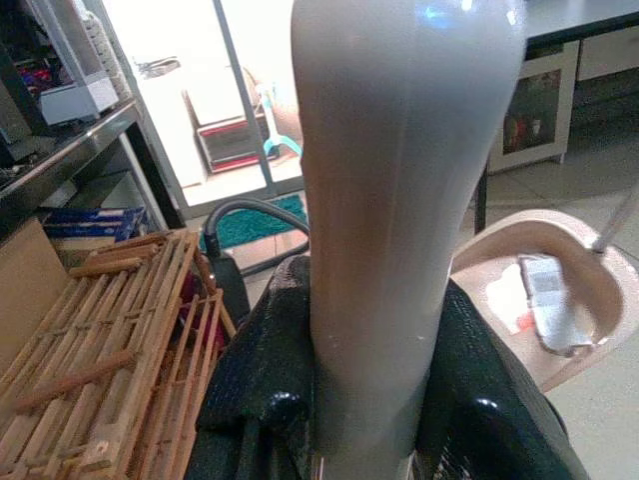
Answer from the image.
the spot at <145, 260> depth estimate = 33.0 in.
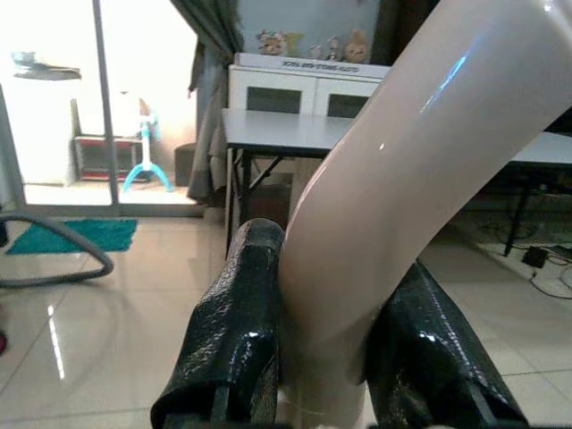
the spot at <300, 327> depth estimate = 2.6 in.
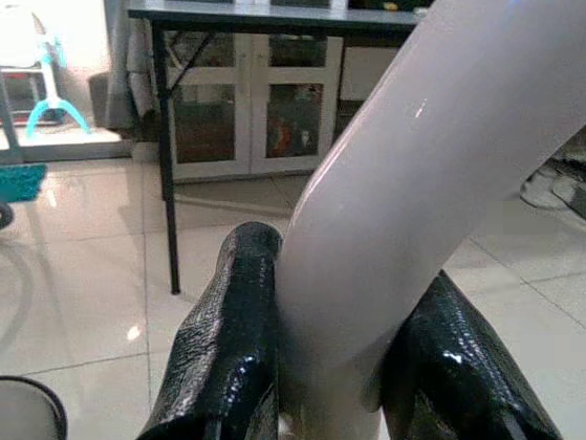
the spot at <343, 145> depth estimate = 2.4 in.
